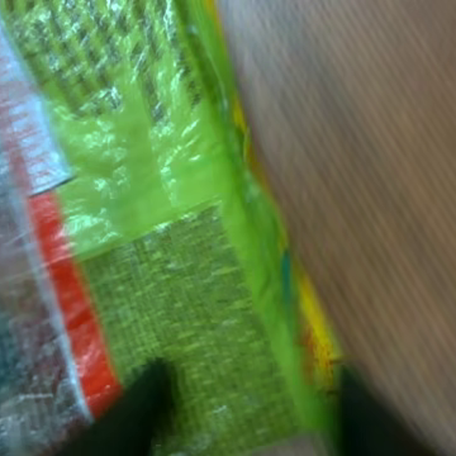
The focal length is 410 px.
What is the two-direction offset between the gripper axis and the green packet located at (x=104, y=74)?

34 mm to the left and 64 mm up

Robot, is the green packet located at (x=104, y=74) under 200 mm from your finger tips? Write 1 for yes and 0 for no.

1

